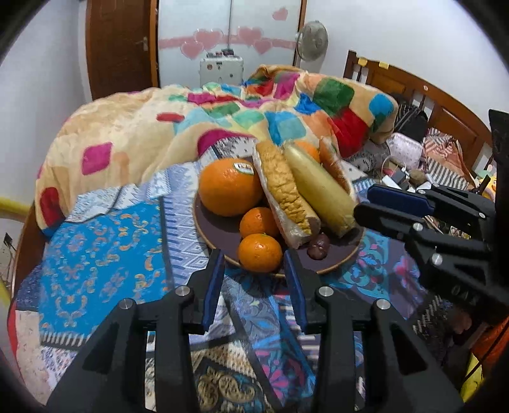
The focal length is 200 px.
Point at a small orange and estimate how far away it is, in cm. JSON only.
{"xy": [258, 253], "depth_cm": 13.7}
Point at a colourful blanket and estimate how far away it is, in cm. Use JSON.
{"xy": [121, 138], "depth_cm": 38.0}
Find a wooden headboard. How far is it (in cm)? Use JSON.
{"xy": [379, 72], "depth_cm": 96.4}
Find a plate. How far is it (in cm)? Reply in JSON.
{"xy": [219, 231], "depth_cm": 19.0}
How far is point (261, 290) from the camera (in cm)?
15.8
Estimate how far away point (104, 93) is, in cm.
158.2
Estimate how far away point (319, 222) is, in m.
0.172
